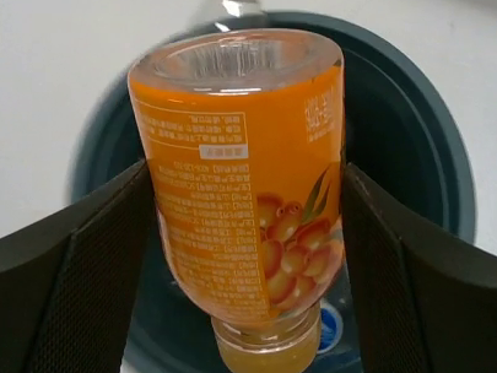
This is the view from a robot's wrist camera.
(1) Say how far the tool tip is from the orange bottle at (238, 111).
A: 2.5 cm B: 3.9 cm C: 6.1 cm
Solution: B
